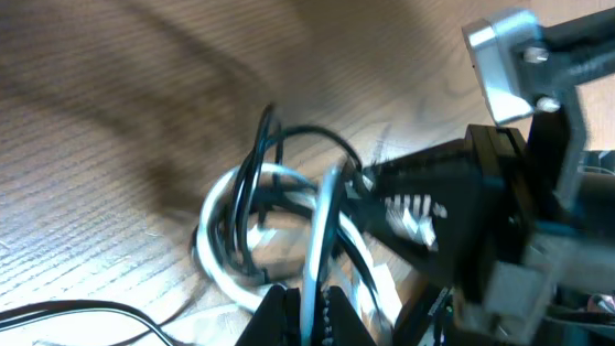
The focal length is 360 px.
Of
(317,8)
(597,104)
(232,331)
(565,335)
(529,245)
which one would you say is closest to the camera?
(529,245)

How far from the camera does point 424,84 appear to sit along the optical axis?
1.277 ft

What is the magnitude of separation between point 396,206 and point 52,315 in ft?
0.55

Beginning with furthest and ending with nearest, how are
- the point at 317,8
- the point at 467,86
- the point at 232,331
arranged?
the point at 467,86, the point at 317,8, the point at 232,331

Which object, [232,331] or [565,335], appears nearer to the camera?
[232,331]

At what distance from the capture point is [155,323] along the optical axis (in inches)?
7.51

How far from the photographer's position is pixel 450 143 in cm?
18.9

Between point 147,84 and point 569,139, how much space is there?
18.9cm

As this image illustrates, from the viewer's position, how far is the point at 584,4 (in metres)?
0.62

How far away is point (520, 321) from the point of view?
0.15m

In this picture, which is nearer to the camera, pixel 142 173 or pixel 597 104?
pixel 142 173

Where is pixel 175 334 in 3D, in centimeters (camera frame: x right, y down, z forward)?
(-7.4, 9.1, 19.9)

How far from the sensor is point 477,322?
0.512 feet

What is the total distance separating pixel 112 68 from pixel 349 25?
190 mm

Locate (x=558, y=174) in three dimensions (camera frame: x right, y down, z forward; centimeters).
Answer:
(9.8, 0.1, 13.9)

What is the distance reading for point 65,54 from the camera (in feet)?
0.51

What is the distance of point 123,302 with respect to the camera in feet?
0.58

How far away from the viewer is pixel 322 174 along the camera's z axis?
0.28 metres

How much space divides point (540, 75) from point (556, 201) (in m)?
0.05

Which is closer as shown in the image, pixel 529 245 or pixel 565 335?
pixel 529 245

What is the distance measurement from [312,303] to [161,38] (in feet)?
0.53

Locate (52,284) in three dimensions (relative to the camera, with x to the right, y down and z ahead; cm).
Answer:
(-11.3, 5.0, 15.6)

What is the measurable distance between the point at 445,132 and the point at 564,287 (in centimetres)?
30.1
